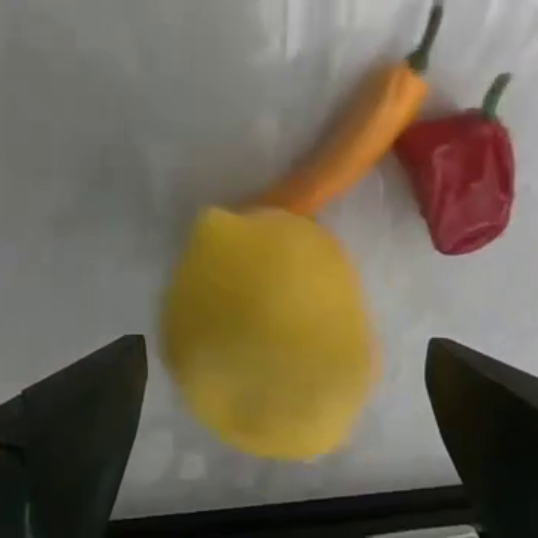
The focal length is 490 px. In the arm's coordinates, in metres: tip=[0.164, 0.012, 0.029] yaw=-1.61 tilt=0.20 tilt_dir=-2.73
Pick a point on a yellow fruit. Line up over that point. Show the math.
Yellow fruit: at (266, 335)
Going straight down, the gripper lands at: (293, 356)
Offset right in the picture ≈ -0.006 m
Offset up in the picture ≈ 0.010 m
Picture right, in the arm's axes = (cos(yaw), sin(yaw)) = (cos(-1.61), sin(-1.61)) = (-0.039, -0.999)
Picture up, in the arm's axes = (-sin(yaw), cos(yaw)) = (0.999, -0.039)
Move = offset right × picture right + offset up × picture up = -0.006 × (-0.039, -0.999) + 0.010 × (0.999, -0.039) = (0.010, 0.006) m
Target = tip + move = (0.164, 0.012) + (0.010, 0.006) = (0.174, 0.018) m
Distance to move = √(0.010² + 0.006²) = 0.012 m
Lined up to begin with (within 0.02 m)? 0.012 < 0.02, so yes
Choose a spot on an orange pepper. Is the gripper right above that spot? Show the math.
Orange pepper: at (351, 145)
Going straight down, the gripper lands at: (293, 356)
Offset right in the picture ≈ 0.017 m
Offset up in the picture ≈ 0.039 m
Picture right, in the arm's axes = (cos(yaw), sin(yaw)) = (cos(-1.61), sin(-1.61)) = (-0.039, -0.999)
Picture up, in the arm's axes = (-sin(yaw), cos(yaw)) = (0.999, -0.039)
Move = offset right × picture right + offset up × picture up = 0.017 × (-0.039, -0.999) + 0.039 × (0.999, -0.039) = (0.038, -0.019) m
Target = tip + move = (0.164, 0.012) + (0.038, -0.019) = (0.202, -0.007) m
Distance to move = √(0.038² + (-0.019)²) = 0.042 m
Lined up (within 0.02 m)? 0.042 ≥ 0.02, so no
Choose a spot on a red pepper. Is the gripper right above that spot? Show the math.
Red pepper: at (459, 174)
Going straight down, the gripper lands at: (293, 356)
Offset right in the picture ≈ 0.041 m
Offset up in the picture ≈ 0.034 m
Picture right, in the arm's axes = (cos(yaw), sin(yaw)) = (cos(-1.61), sin(-1.61)) = (-0.039, -0.999)
Picture up, in the arm's axes = (-sin(yaw), cos(yaw)) = (0.999, -0.039)
Move = offset right × picture right + offset up × picture up = 0.041 × (-0.039, -0.999) + 0.034 × (0.999, -0.039) = (0.032, -0.042) m
Target = tip + move = (0.164, 0.012) + (0.032, -0.042) = (0.196, -0.030) m
Distance to move = √(0.032² + (-0.042)²) = 0.053 m
Lined up (within 0.02 m)? 0.053 ≥ 0.02, so no
